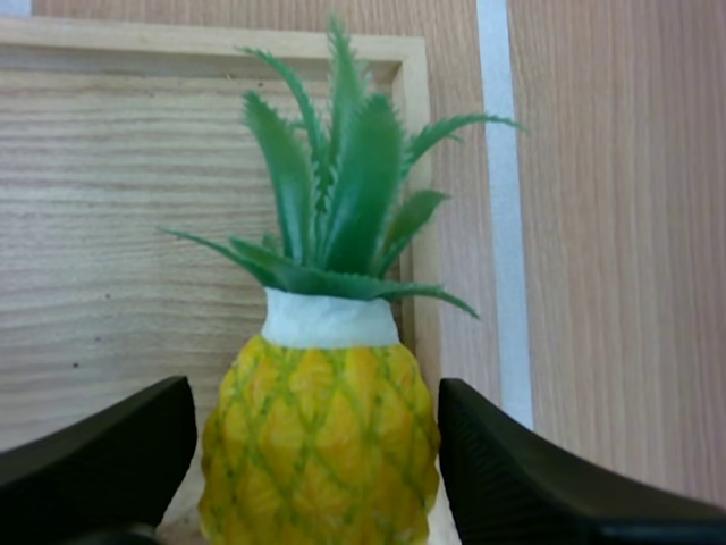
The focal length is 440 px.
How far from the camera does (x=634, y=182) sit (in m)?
0.17

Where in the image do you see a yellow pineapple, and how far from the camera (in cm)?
[323, 436], 8.4 cm

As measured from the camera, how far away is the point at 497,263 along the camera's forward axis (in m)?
0.16

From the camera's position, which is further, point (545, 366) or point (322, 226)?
point (545, 366)

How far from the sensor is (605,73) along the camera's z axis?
17.1cm

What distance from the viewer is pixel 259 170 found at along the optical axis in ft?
0.47

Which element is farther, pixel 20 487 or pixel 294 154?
pixel 294 154

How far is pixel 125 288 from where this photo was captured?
13.5 centimetres

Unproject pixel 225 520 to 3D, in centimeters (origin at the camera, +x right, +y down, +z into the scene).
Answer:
(-2.9, 4.9, 8.9)

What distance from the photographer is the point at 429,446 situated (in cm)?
10.0

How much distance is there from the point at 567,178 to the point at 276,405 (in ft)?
0.46

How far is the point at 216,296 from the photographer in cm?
13.9

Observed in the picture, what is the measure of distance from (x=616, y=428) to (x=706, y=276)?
7.2 centimetres

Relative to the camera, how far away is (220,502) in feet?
0.29

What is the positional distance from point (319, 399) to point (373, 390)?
0.037ft

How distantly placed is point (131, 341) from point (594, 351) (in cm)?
16.4

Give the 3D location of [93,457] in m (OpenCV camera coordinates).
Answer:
(-0.047, 0.031, 0.075)

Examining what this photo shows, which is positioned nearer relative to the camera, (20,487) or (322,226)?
(20,487)
